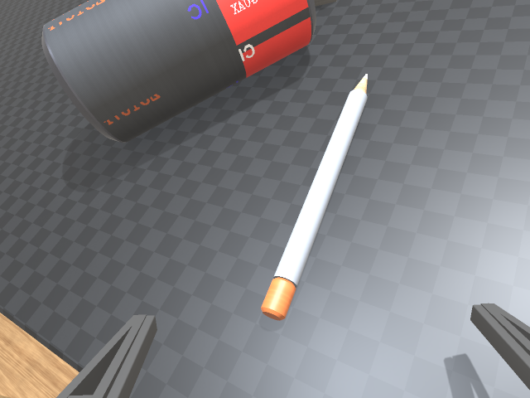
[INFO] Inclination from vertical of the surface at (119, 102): 2°
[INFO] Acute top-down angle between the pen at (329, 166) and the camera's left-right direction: 66°
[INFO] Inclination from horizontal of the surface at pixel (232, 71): 64°
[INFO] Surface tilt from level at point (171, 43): 68°
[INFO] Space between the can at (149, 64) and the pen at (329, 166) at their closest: 3.7 cm
